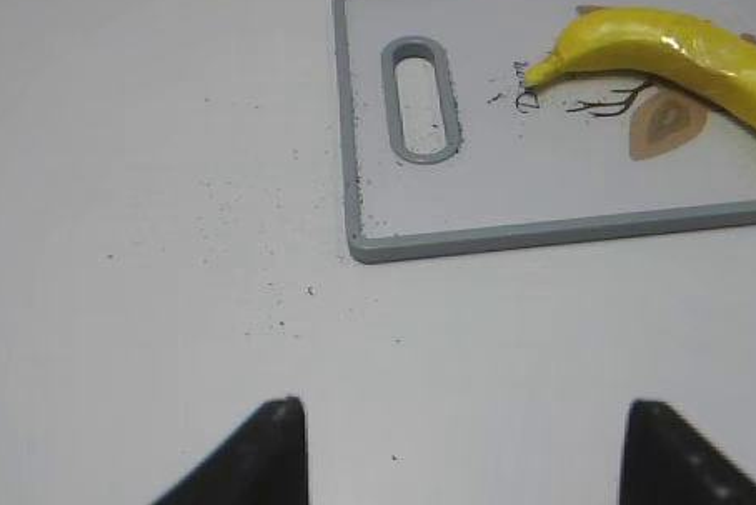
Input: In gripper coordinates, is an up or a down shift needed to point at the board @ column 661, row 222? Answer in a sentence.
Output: Go down.
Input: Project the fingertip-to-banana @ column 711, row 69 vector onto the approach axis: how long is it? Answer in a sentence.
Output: The banana @ column 711, row 69 is 355 mm ahead.
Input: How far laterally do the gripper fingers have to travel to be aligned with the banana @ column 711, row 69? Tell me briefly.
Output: Should be 140 mm right.
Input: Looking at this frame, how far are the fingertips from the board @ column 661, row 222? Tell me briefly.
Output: Approximately 321 mm.
